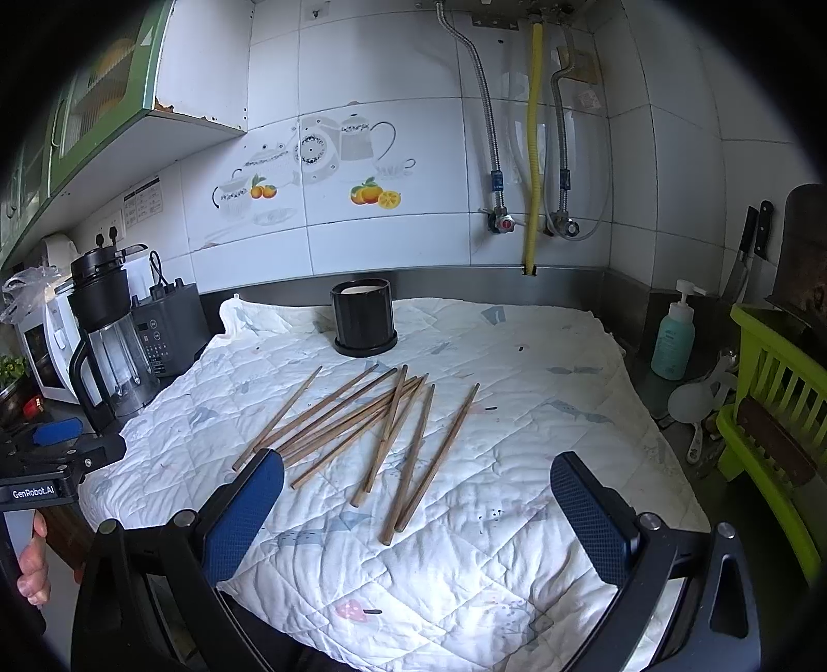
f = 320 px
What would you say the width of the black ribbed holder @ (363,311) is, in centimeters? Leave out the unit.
9.8
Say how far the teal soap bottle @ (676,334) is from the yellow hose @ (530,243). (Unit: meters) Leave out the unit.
0.339
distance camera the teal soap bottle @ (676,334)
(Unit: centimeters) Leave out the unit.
38.0
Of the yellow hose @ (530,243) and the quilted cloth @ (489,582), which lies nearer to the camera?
quilted cloth
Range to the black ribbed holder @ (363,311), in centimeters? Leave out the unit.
50.5
